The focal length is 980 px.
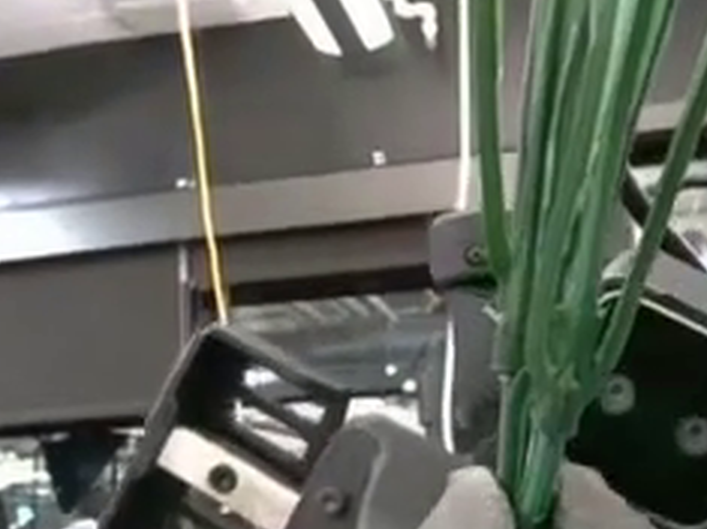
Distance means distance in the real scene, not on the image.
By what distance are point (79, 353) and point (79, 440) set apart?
320mm

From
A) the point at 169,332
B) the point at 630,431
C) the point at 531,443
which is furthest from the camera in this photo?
the point at 169,332

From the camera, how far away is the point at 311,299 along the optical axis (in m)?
3.565

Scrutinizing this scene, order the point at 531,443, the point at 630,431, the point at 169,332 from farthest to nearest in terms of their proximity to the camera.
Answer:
the point at 169,332 → the point at 630,431 → the point at 531,443

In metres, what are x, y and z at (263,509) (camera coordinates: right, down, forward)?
(-0.018, 0.050, 0.198)

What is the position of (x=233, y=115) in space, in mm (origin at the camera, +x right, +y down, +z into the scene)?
(-422, -528, 3613)

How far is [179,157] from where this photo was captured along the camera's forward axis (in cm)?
362.5

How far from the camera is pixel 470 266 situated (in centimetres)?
27.1

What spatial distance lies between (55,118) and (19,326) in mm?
796

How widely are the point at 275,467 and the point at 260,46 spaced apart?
357.5 cm

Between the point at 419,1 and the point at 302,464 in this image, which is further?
the point at 419,1

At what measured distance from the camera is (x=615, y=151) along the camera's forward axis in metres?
0.082

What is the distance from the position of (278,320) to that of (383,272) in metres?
0.516

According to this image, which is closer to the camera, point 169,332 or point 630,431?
point 630,431

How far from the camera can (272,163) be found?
11.545ft

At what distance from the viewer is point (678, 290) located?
190mm

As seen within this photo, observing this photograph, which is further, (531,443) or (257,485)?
(257,485)

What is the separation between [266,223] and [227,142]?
37.2 centimetres

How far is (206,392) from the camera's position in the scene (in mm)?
214

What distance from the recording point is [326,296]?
353.1 centimetres

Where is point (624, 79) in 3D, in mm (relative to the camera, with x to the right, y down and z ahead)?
(22, -15, 79)

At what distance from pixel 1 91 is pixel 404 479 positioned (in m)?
4.007

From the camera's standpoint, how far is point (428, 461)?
17.3cm
